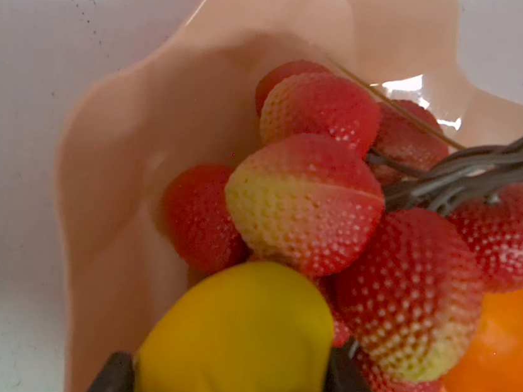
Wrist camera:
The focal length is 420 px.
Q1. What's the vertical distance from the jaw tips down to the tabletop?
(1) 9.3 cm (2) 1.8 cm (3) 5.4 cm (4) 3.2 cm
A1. 1

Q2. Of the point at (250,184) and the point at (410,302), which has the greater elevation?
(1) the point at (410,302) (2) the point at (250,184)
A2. 1

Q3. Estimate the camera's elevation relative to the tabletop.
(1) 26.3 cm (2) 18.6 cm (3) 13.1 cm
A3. 2

